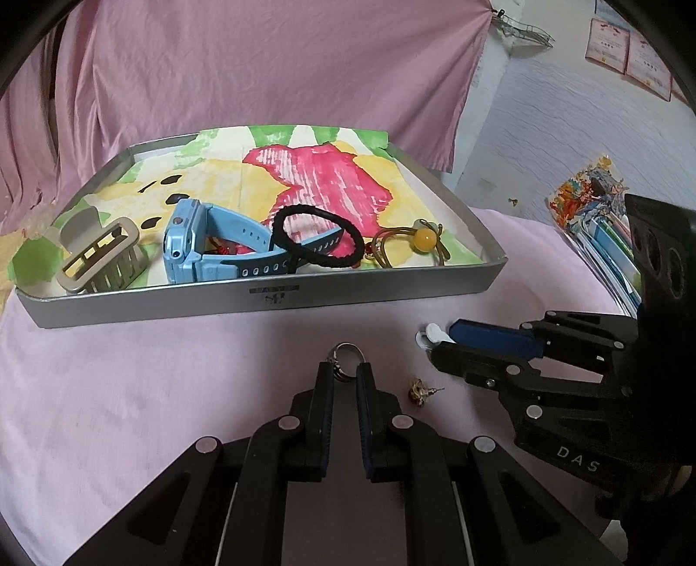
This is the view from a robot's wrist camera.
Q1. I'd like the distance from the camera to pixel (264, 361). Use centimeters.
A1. 12.3

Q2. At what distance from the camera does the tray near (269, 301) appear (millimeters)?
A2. 129

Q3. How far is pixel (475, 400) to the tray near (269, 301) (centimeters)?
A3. 12.4

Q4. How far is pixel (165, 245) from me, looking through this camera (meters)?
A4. 0.106

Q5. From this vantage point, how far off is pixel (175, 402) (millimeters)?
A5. 98

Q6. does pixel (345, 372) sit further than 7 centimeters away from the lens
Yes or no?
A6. Yes.

